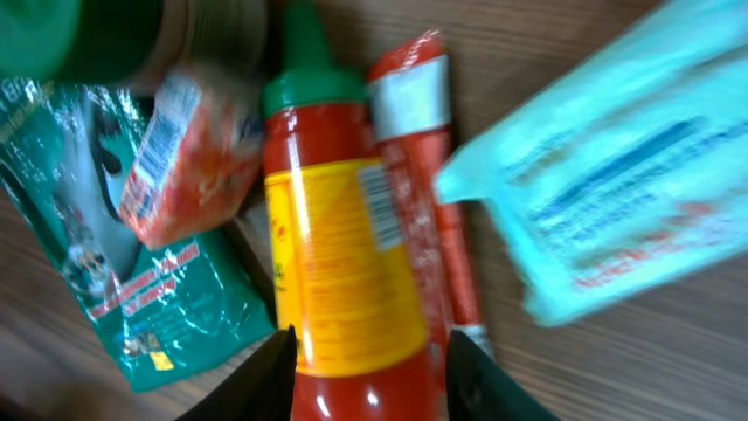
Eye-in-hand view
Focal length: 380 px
In this photo, the way the green ribbed cap at 312,82 must go, left or right, to reach the packet at 605,173 is right.
Vertical direction in the photo, the packet at 605,173 to the green ribbed cap at 312,82: up.
